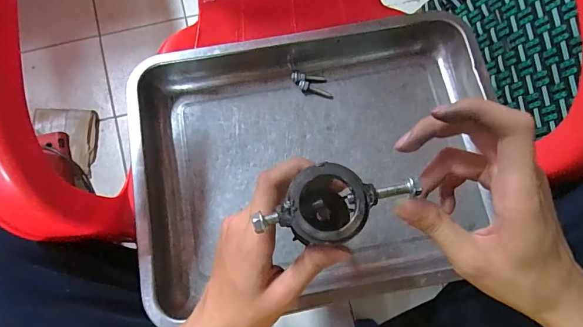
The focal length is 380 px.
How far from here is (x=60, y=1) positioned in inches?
36.13

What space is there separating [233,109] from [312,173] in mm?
249

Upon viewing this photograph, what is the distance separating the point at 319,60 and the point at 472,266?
1.035 feet

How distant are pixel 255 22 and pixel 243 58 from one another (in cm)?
6.2

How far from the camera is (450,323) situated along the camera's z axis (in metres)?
0.35

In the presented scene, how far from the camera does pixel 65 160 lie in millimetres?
818

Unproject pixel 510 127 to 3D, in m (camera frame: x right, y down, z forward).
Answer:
(0.115, -0.019, 0.198)

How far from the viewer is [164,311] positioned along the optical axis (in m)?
0.36

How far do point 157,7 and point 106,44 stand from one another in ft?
0.49

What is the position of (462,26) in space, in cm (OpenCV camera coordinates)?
(19.5, -15.7, 42.9)

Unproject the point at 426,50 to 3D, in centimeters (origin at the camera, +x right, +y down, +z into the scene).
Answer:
(16.8, -14.1, 47.0)

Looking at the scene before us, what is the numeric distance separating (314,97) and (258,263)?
0.847ft

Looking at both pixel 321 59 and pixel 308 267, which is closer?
pixel 308 267

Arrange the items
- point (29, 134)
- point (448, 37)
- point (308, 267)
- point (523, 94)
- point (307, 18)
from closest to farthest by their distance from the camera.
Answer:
point (308, 267) < point (29, 134) < point (448, 37) < point (307, 18) < point (523, 94)

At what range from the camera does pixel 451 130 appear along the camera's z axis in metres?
0.23

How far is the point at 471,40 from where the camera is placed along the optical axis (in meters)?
0.43

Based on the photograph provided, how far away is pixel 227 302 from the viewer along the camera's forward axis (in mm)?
266

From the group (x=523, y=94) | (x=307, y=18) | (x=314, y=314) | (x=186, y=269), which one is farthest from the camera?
(x=314, y=314)

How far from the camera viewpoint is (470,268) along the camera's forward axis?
0.23m

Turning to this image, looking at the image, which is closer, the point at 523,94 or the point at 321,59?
the point at 321,59

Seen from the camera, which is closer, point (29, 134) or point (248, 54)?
point (29, 134)

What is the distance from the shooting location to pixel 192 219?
0.42m

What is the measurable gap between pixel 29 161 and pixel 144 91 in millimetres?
154
